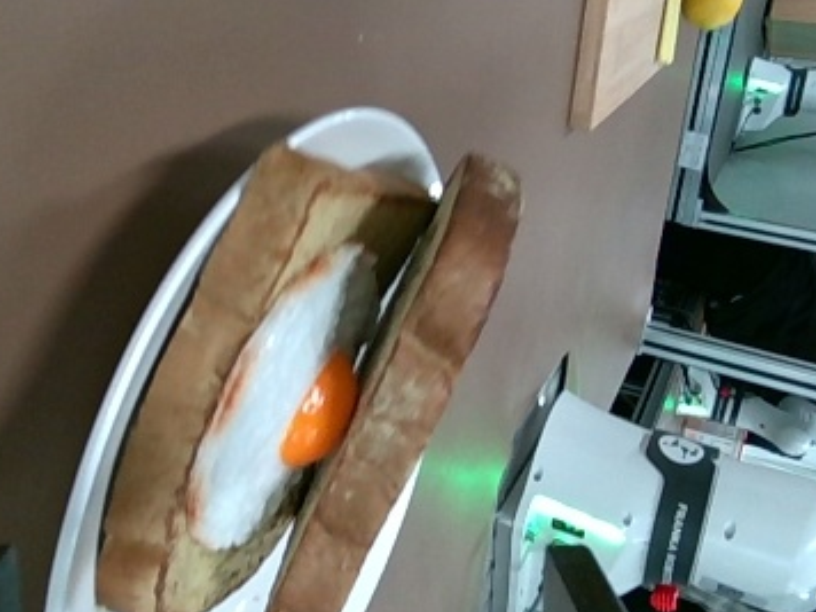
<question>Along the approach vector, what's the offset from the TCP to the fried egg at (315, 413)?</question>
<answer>65 mm.</answer>
